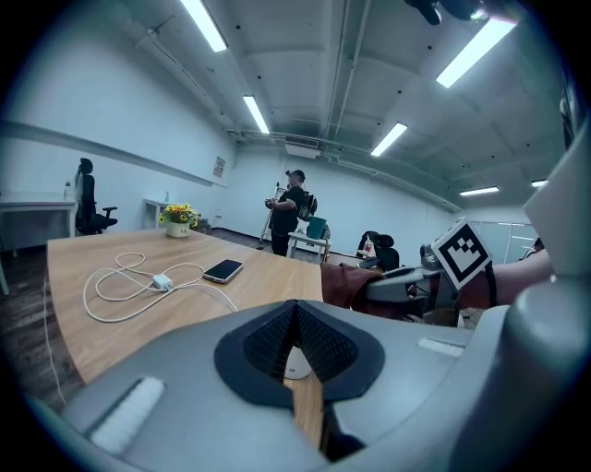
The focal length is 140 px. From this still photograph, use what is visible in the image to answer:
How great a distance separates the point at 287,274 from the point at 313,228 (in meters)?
1.32

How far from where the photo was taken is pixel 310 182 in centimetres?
403.8

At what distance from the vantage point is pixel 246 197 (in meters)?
4.25

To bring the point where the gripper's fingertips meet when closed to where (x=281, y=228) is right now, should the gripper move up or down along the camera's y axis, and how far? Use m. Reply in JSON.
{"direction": "up", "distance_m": 0.107}

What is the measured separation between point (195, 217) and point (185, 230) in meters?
0.10

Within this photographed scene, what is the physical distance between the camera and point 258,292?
36.7 centimetres

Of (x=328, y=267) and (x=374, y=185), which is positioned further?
(x=374, y=185)

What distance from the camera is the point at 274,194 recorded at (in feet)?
13.63

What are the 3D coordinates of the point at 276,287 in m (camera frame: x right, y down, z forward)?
(-0.057, 0.175, 0.424)

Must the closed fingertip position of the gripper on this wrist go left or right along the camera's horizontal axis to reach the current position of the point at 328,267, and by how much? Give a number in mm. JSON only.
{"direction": "right", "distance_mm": 53}

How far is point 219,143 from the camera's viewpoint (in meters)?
3.23

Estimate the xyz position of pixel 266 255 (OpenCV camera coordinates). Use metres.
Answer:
(-0.147, 0.124, 0.713)

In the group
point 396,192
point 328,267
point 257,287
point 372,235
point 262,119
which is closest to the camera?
point 328,267

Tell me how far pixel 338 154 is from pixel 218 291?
13.372 feet

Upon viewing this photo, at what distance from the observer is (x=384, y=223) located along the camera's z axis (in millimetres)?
3855

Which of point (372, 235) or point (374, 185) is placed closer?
point (372, 235)

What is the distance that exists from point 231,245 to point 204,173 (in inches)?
137.55

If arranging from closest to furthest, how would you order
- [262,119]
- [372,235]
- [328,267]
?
[328,267]
[372,235]
[262,119]

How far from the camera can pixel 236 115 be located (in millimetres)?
2867

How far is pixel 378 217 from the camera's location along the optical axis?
3.87 metres

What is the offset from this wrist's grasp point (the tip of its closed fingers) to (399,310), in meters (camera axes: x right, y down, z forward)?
(0.142, 0.059, 0.047)

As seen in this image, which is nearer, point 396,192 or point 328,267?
point 328,267

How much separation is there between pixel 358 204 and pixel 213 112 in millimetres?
4661

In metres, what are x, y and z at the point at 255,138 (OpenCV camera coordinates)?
(-1.238, -2.960, 3.843)

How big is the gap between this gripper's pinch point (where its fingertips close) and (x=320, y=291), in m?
0.39

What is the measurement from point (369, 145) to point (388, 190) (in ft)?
4.89

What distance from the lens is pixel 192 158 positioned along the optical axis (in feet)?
8.39
